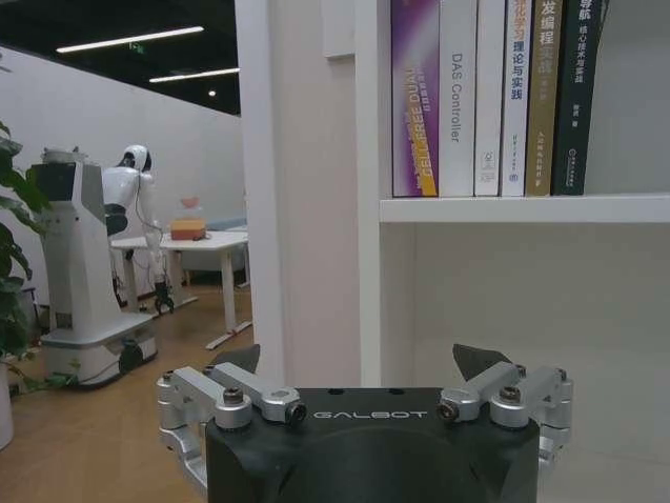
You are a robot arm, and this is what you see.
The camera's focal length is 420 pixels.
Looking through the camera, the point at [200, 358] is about 2.66 metres away.
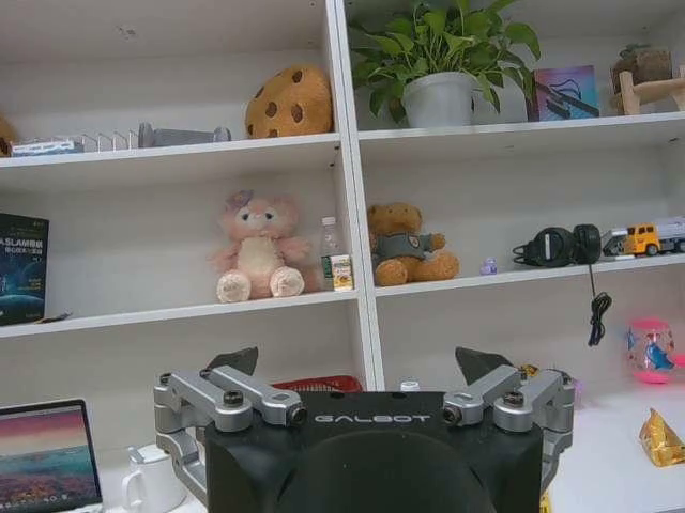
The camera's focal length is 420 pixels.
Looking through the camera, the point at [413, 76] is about 1.00 metres away.
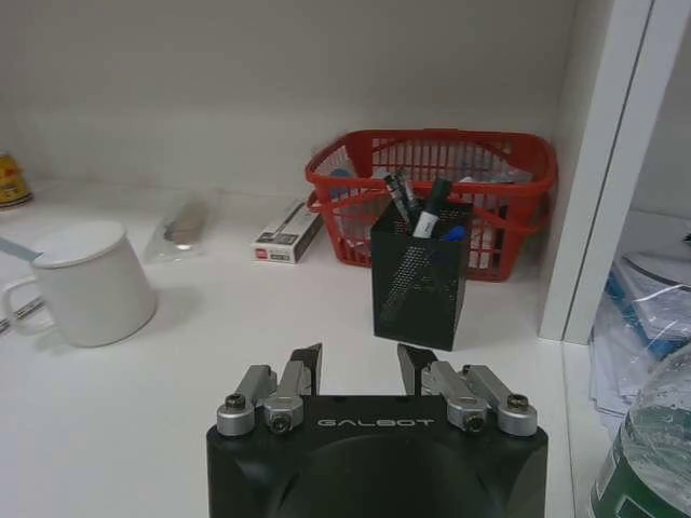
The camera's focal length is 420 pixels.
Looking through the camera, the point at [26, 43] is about 0.71 metres away.
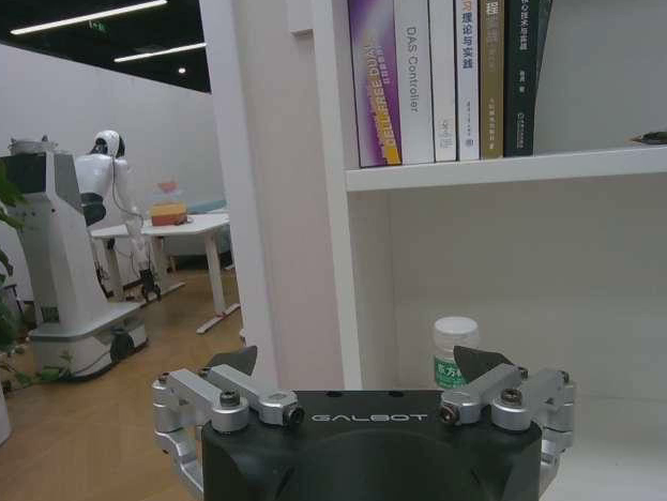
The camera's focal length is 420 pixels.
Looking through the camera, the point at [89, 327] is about 2.31 metres away.
